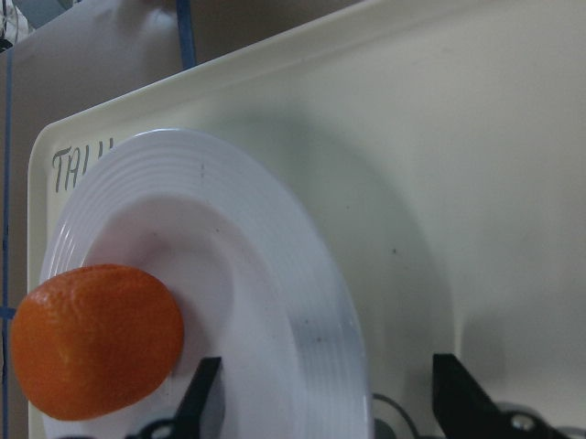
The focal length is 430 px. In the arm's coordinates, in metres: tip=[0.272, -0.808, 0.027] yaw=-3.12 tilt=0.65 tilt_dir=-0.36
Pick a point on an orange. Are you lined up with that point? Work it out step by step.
Orange: at (96, 334)
Going straight down, the gripper lands at: (326, 372)
Offset right in the image ≈ -0.092 m
Offset up in the image ≈ 0.013 m
Image right, in the arm's axes = (cos(yaw), sin(yaw)) = (cos(-3.12), sin(-3.12)) = (-1.000, -0.022)
Image up, in the arm's axes = (-sin(yaw), cos(yaw)) = (0.022, -1.000)
Move = offset right × image right + offset up × image up = -0.092 × (-1.000, -0.022) + 0.013 × (0.022, -1.000) = (0.092, -0.011) m
New position = tip + move = (0.272, -0.808) + (0.092, -0.011) = (0.364, -0.819) m
Length of the move = √(0.092² + (-0.011)²) = 0.093 m
Lined up (within 0.02 m)? 0.093 ≥ 0.02, so no
